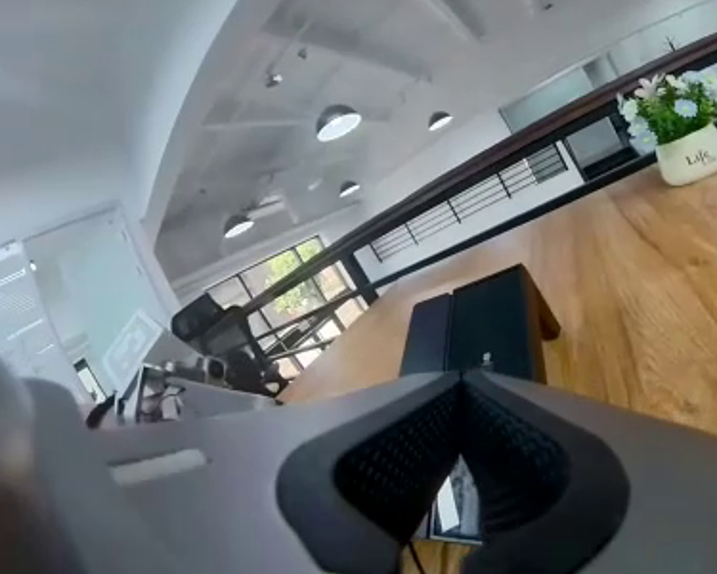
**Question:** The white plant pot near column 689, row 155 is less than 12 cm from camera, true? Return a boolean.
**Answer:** false

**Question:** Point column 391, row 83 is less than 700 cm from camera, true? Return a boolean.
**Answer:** true

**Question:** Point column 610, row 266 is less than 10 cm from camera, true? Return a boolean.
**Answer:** false

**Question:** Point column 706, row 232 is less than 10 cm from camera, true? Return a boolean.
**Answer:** false

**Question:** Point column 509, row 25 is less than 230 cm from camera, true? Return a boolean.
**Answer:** false

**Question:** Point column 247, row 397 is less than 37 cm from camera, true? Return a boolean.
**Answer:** true

